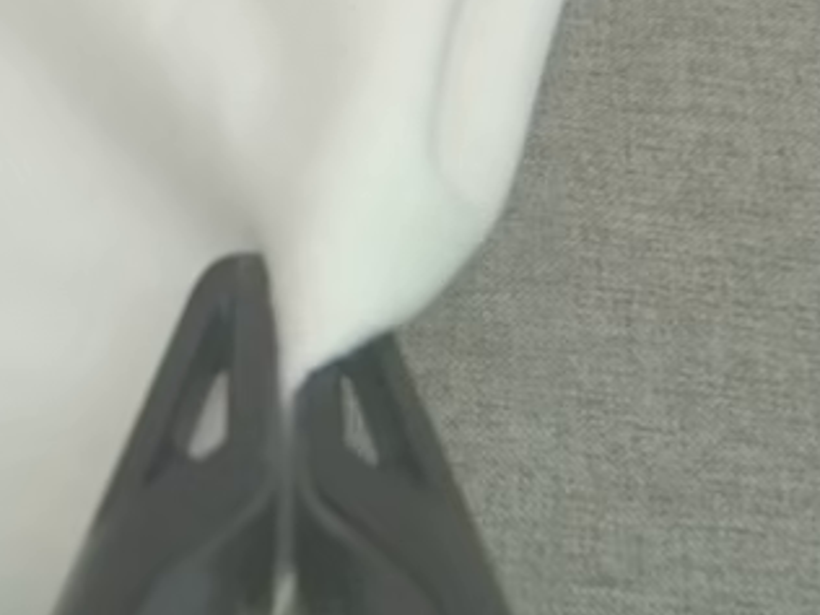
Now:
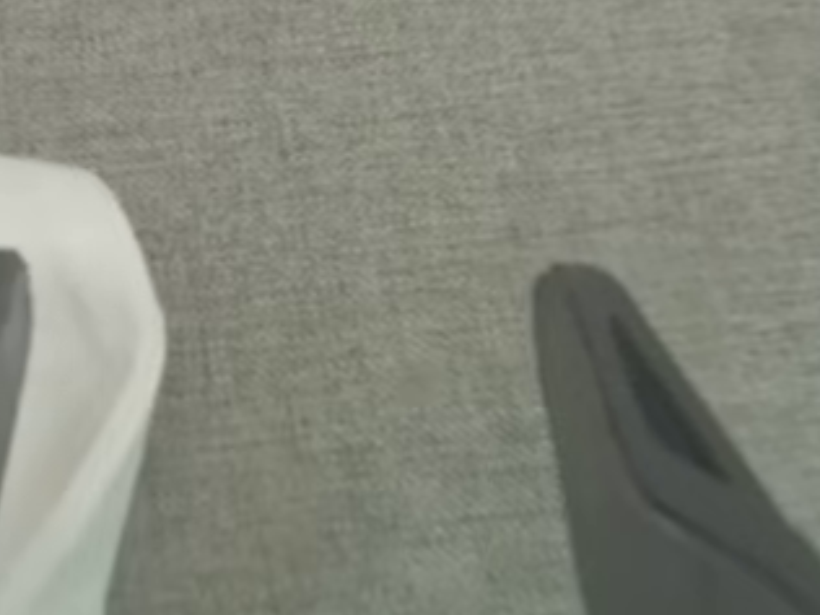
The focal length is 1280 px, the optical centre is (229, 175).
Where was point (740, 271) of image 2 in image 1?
out of view
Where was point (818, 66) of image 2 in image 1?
out of view
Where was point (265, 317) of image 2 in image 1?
out of view
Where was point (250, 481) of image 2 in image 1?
out of view
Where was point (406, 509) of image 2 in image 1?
out of view
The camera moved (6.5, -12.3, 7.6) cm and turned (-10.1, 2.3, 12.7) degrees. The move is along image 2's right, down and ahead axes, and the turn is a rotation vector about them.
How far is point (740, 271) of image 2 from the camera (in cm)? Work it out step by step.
In image 1: out of view, so can't triangulate
Estimated depth ≈ 13.4 cm
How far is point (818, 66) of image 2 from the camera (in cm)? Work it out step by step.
In image 1: out of view, so can't triangulate
Estimated depth ≈ 14.3 cm
